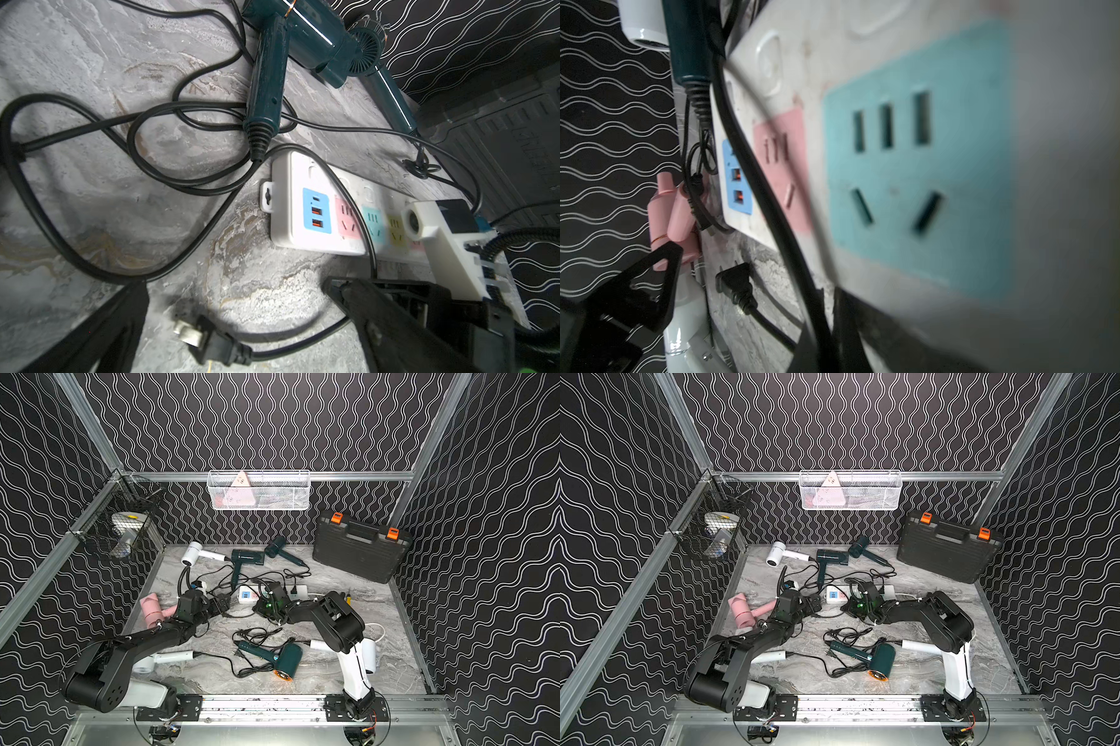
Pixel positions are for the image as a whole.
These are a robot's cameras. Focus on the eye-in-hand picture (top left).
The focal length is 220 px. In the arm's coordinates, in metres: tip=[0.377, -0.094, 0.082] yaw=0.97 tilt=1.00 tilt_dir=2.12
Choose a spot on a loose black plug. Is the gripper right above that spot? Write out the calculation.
Loose black plug: at (210, 341)
Going straight down, the gripper lands at: (196, 283)
Gap right in the picture ~ 0.000 m
Gap up in the picture ~ -0.025 m
Picture right, in the arm's axes = (cos(yaw), sin(yaw)) = (cos(0.97), sin(0.97)) = (0.565, 0.825)
Picture up, in the arm's axes = (-sin(yaw), cos(yaw)) = (-0.825, 0.565)
Move = gap right * picture right + gap up * picture up = 0.000 * (0.565, 0.825) + (-0.025) * (-0.825, 0.565) = (0.021, -0.014) m
Goal = tip + move = (0.377, -0.094) + (0.021, -0.014) = (0.398, -0.108) m
Length of the move = sqrt(0.021**2 + (-0.014)**2) = 0.025 m
Lined up (within 0.02 m)? 0.025 >= 0.02, so no
